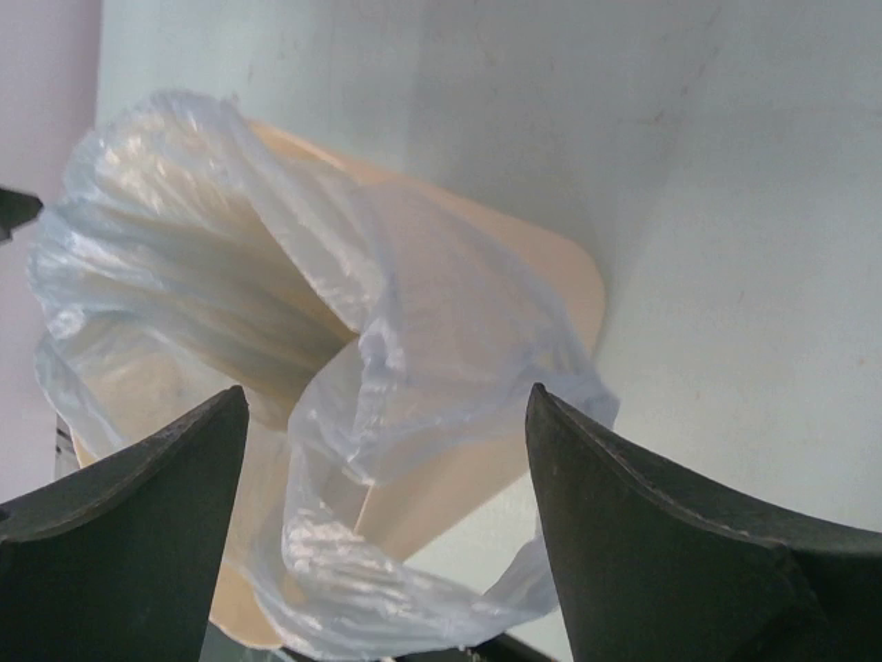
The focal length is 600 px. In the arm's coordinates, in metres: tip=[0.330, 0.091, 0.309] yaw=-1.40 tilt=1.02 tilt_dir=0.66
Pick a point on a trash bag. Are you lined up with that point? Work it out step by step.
Trash bag: pixel (233, 268)
Spot straight below the gripper: (474, 380)
Gap right in the image: about -0.164 m
Gap up in the image: about 0.044 m
Image right, in the arm's axes = (cos(yaw), sin(yaw)) = (cos(-1.40), sin(-1.40)) = (0.170, -0.985)
Image up, in the arm's axes = (-sin(yaw), cos(yaw)) = (0.985, 0.170)
Move = gap right * image right + gap up * image up = -0.164 * (0.170, -0.985) + 0.044 * (0.985, 0.170) = (0.015, 0.169) m
New position = tip + move = (0.330, 0.091) + (0.015, 0.169) = (0.345, 0.260) m
Length of the move = sqrt(0.015^2 + 0.169^2) = 0.170 m
Lined up (within 0.02 m)? 0.170 >= 0.02, so no
